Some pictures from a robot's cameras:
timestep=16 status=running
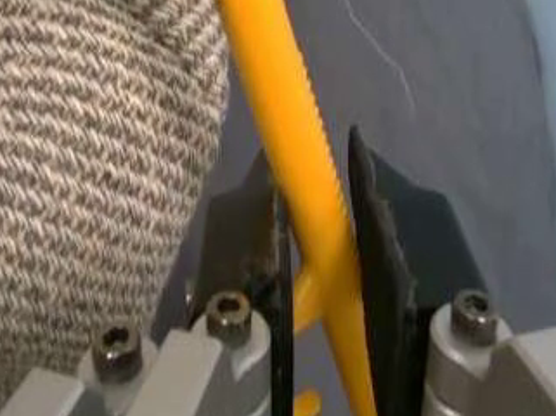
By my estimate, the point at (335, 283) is 12.3 cm from the camera.
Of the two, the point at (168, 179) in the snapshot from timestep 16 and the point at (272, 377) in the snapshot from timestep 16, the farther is the point at (168, 179) in the snapshot from timestep 16.
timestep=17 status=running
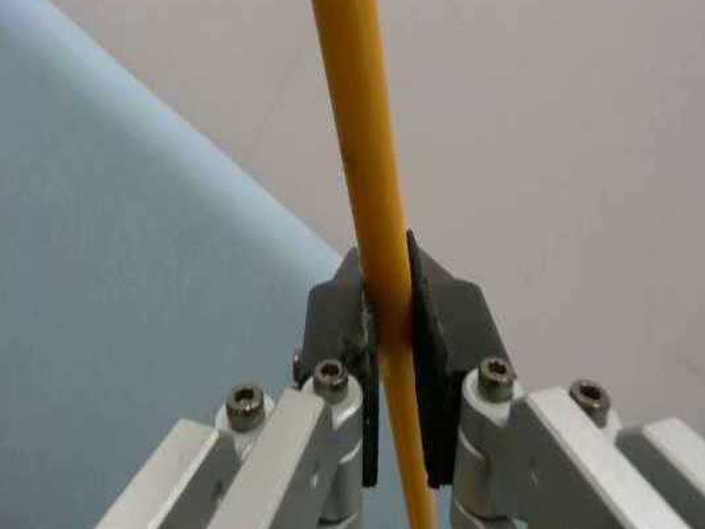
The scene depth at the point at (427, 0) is 57.7 cm.
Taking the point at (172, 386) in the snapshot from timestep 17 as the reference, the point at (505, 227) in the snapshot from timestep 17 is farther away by 14.2 cm.
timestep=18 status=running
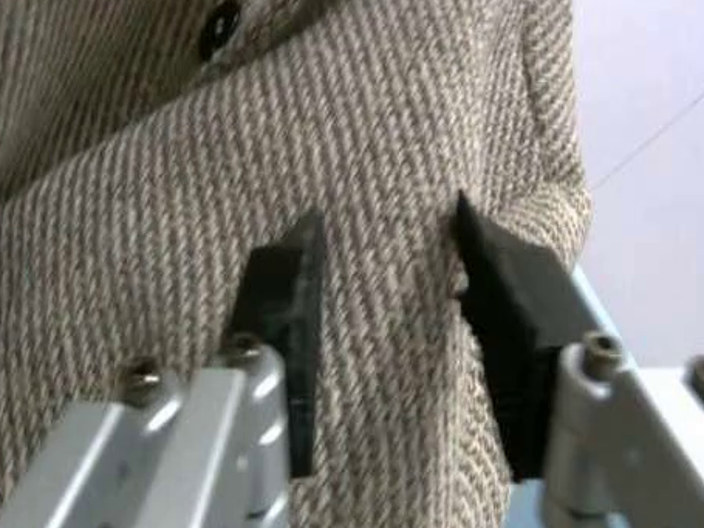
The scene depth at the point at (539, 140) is 18.4 cm.
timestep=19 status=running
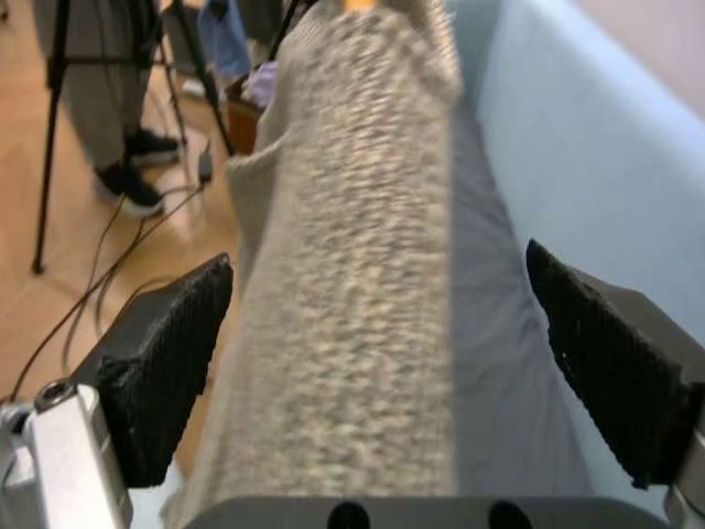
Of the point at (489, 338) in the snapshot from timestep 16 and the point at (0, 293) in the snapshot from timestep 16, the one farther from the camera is the point at (0, 293) in the snapshot from timestep 16.
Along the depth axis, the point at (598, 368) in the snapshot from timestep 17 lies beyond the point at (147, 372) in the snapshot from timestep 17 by 14.9 cm.
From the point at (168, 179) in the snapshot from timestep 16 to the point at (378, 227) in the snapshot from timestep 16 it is 6.5 cm.
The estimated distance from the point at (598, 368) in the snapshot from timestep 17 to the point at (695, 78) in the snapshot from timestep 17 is 31.6 cm.
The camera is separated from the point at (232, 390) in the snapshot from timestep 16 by 8.3 cm.
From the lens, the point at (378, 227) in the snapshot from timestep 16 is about 11.0 cm away.
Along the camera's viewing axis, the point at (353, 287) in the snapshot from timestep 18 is 14.2 cm out.
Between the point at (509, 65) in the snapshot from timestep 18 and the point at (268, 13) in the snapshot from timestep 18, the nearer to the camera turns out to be the point at (268, 13) in the snapshot from timestep 18.
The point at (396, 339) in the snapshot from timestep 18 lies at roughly 14.2 cm from the camera.
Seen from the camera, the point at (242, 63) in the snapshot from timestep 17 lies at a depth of 58.8 cm.
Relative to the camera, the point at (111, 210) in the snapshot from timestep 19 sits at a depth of 146.6 cm.
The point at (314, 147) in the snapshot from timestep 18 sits 14.8 cm from the camera.
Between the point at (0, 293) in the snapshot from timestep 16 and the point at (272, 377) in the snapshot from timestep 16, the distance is 7.4 cm.
